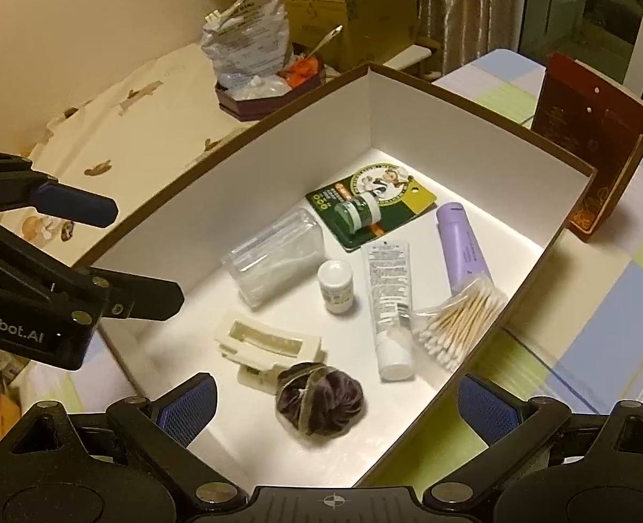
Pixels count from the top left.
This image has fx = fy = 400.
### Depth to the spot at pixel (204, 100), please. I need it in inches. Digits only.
41.9

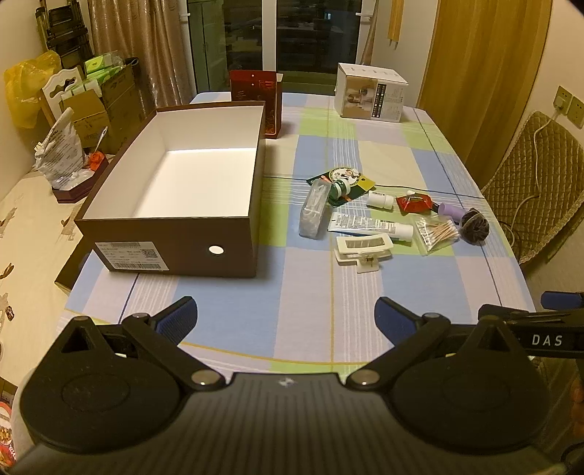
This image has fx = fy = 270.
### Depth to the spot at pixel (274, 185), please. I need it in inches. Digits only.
20.0

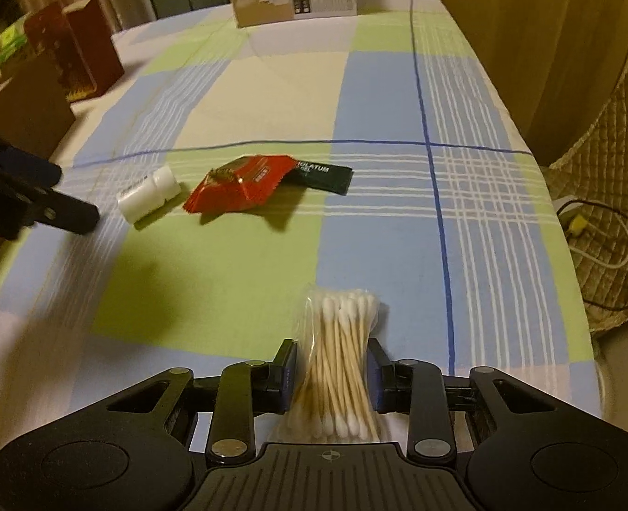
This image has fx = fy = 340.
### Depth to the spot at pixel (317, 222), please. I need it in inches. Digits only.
8.3

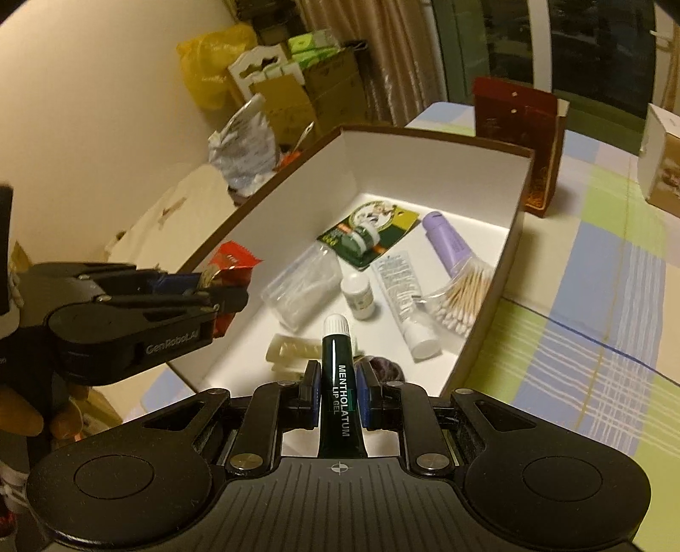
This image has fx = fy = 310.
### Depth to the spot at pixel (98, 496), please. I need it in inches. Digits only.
1.4

